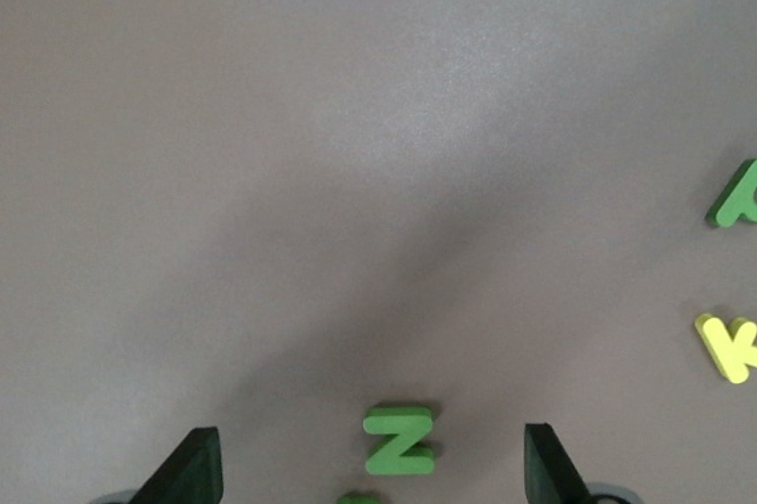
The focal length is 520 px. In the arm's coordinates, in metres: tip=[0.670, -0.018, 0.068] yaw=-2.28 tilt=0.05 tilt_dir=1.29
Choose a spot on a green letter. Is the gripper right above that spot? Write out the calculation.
Green letter: at (397, 455)
Going straight down, the gripper lands at: (389, 355)
Error right in the picture ≈ 0.004 m
Error up in the picture ≈ -0.046 m
Picture right, in the arm's axes = (cos(yaw), sin(yaw)) = (cos(-2.28), sin(-2.28)) = (-0.651, -0.759)
Picture up, in the arm's axes = (-sin(yaw), cos(yaw)) = (0.759, -0.651)
Move = error right × picture right + error up × picture up = 0.004 × (-0.651, -0.759) + (-0.046) × (0.759, -0.651) = (-0.038, 0.027) m
New position = tip + move = (0.670, -0.018) + (-0.038, 0.027) = (0.632, 0.009) m
Distance to move = √((-0.038)² + 0.027²) = 0.047 m
Lined up (within 0.02 m)? 0.047 ≥ 0.02, so no
